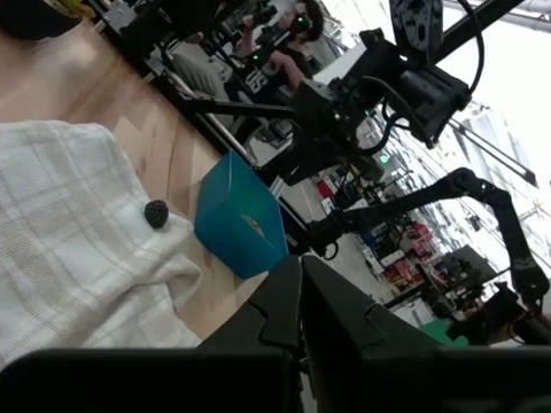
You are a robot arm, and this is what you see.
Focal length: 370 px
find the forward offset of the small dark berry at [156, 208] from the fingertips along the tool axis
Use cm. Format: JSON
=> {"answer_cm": 24.2}
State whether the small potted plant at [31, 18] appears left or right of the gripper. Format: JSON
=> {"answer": "left"}
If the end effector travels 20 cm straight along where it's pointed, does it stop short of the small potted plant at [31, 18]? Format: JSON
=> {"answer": true}
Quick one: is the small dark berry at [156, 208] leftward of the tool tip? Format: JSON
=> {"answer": true}
